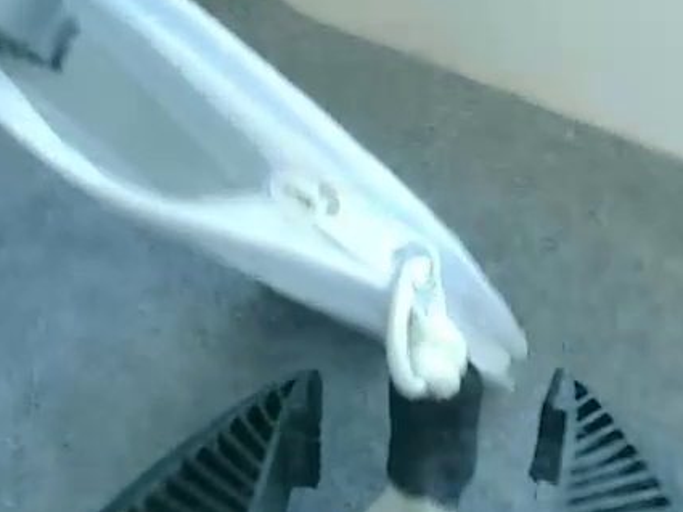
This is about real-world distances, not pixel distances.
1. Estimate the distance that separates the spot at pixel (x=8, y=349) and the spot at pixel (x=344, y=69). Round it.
roughly 36 centimeters
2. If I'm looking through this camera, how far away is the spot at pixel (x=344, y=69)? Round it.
roughly 58 centimeters
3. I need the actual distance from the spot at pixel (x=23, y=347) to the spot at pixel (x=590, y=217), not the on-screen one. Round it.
roughly 30 centimeters
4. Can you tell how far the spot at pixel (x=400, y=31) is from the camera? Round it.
roughly 62 centimeters
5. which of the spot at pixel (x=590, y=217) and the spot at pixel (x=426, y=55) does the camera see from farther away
the spot at pixel (x=426, y=55)
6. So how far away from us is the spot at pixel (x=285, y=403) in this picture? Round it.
roughly 12 centimeters
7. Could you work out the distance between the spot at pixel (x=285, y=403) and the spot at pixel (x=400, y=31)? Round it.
roughly 55 centimeters
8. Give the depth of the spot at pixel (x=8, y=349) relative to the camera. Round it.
roughly 31 centimeters
